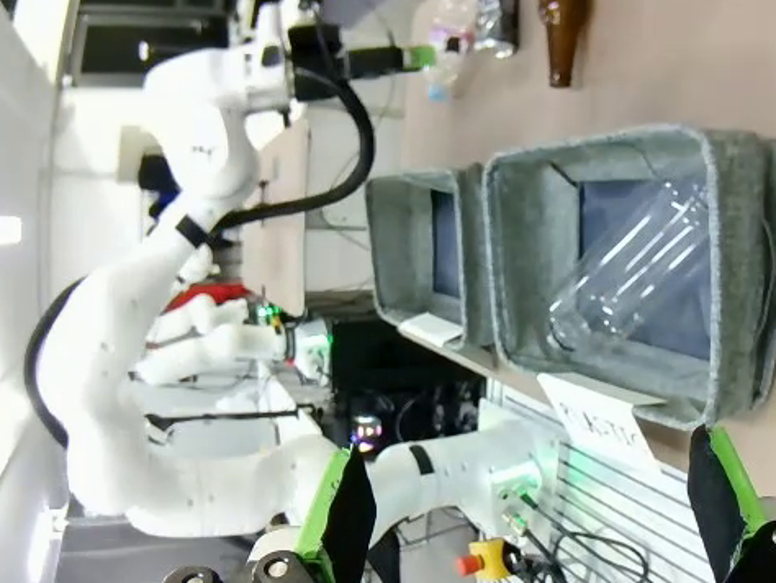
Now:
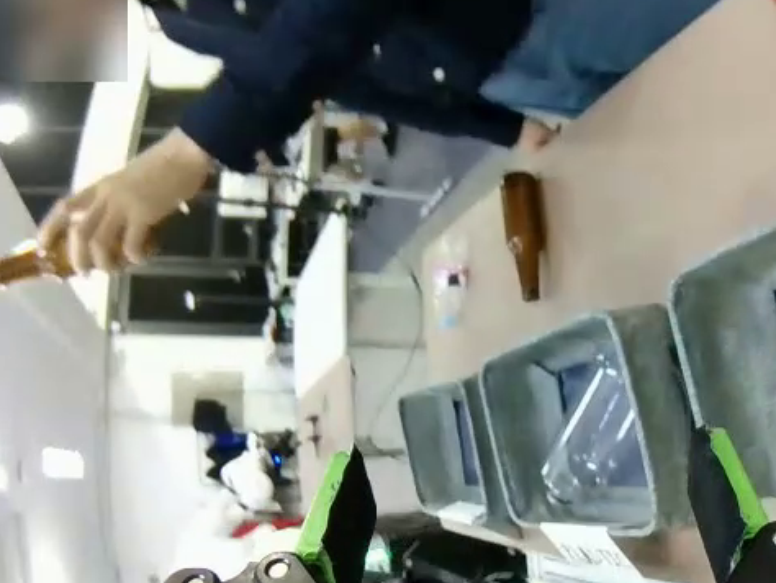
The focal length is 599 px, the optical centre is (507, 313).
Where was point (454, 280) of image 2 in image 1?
[453, 46]
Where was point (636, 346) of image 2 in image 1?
[730, 185]
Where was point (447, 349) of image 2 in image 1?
[432, 125]
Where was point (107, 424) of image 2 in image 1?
[49, 183]
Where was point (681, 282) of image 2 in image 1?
out of view
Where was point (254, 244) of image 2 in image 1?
out of view
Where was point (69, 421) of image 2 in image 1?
[10, 183]
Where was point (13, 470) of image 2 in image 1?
out of view
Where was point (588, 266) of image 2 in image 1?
[644, 60]
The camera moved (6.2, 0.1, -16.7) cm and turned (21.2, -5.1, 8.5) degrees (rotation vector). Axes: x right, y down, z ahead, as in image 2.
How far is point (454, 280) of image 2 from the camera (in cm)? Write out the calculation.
In image 1: (453, 46)
Lens distortion: too large to triangulate
Estimated depth ≈ 109.3 cm
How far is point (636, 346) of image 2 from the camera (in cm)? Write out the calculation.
In image 1: (730, 185)
Lens distortion: too large to triangulate
Estimated depth ≈ 53.8 cm
